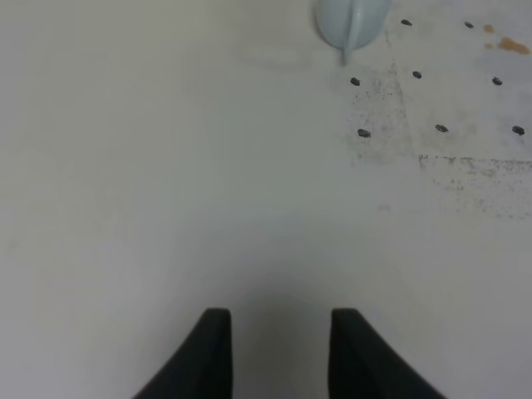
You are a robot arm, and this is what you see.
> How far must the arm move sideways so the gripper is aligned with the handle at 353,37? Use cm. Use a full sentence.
Measured left/right from the fingertips, the handle at 353,37 sits 7.7 cm right.
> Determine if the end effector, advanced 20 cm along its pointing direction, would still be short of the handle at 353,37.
Yes.
